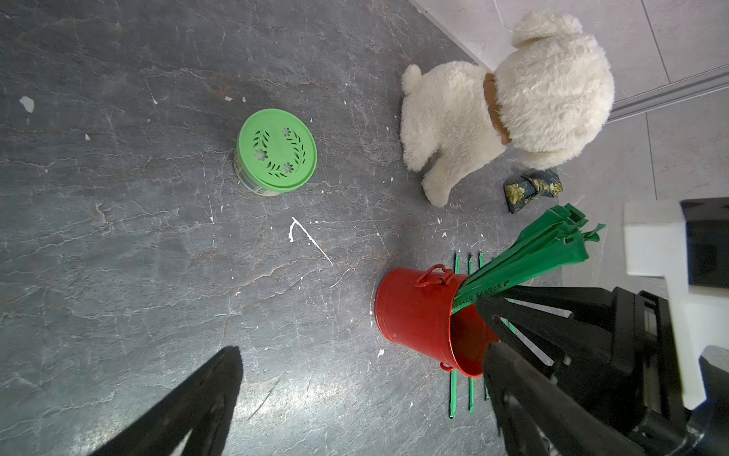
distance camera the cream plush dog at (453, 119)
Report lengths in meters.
roughly 0.319 meters
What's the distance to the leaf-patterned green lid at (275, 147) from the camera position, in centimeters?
roughly 22.0 centimeters
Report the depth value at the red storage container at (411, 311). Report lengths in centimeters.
roughly 27.4 centimeters
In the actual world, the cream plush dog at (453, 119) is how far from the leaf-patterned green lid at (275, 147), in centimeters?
roughly 22.0 centimeters
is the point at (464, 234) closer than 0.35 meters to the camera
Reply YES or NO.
NO
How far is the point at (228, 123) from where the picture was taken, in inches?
roughly 9.6 inches
